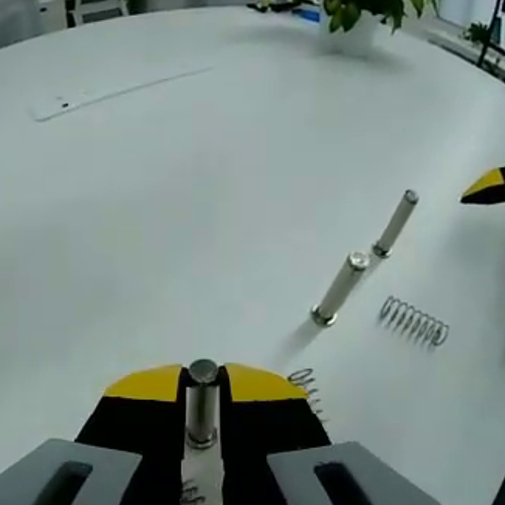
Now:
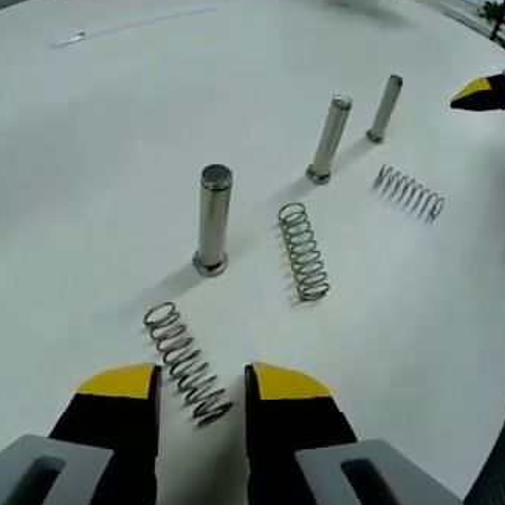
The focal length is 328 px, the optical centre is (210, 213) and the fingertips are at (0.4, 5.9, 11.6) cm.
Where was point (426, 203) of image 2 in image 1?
[430, 331]
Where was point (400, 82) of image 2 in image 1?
[414, 201]
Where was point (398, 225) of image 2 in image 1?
[402, 356]
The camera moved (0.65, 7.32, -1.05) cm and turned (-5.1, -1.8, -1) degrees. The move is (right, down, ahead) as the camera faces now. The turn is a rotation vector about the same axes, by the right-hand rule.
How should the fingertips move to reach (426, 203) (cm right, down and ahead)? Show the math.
In image 1: (430, 331)
Lens distortion: too large to triangulate
Estimated depth: about 19.4 cm
Right of the camera: about 15.2 cm
Down from the camera: about -0.7 cm
From the fingertips = (right, down, depth) - fingertips = (15.2, -0.7, 19.4) - (0.4, 5.9, 11.6) = (14.8, -6.6, 7.8) cm
Would closing now pinch that exact spot? no
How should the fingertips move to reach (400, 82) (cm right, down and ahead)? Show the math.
In image 1: (414, 201)
Lens distortion: too large to triangulate
Estimated depth: about 19.9 cm
Right of the camera: about 14.1 cm
Down from the camera: about -9.7 cm
From the fingertips = (right, down, depth) - fingertips = (14.1, -9.7, 19.9) - (0.4, 5.9, 11.6) = (13.7, -15.6, 8.3) cm
Would closing now pinch that exact spot? no
